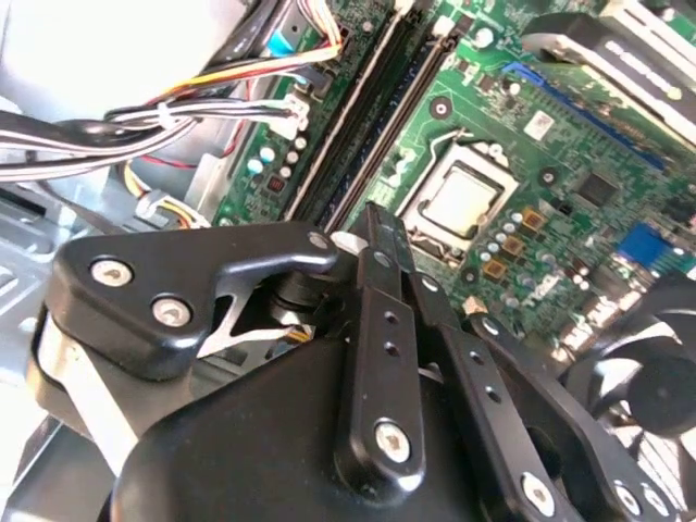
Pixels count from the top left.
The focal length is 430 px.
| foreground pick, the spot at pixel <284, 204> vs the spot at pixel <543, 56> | the spot at pixel <543, 56> |
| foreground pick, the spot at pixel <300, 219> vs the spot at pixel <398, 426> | the spot at pixel <398, 426> |
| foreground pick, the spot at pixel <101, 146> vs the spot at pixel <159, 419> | the spot at pixel <159, 419> |
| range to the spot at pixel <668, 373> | 19.4cm |
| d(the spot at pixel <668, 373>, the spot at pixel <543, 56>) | 15.3cm |
